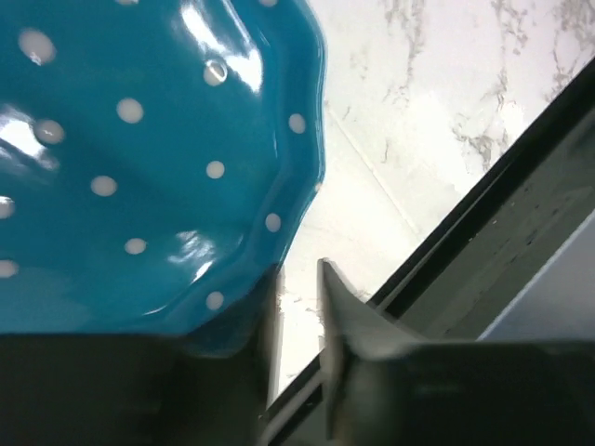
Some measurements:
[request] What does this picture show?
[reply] It shows a close view of a shiny teal dish with white dots on a marbled white surface, with a dark gripper at the bottom edge.
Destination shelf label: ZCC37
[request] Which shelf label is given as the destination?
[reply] ZCC37
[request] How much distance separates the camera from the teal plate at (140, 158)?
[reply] 13.8 centimetres.
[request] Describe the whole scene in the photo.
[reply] A glossy teal dish with white polka dots and a wavy rim sits on a white surface with grey marble-like veins. Dark gripper fingers reach in from the bottom edge, looking blurry. A dark-edged object runs diagonally along the right side.
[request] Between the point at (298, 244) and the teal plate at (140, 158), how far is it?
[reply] 9.5 centimetres.
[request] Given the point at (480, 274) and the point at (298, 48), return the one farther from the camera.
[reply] The point at (480, 274).
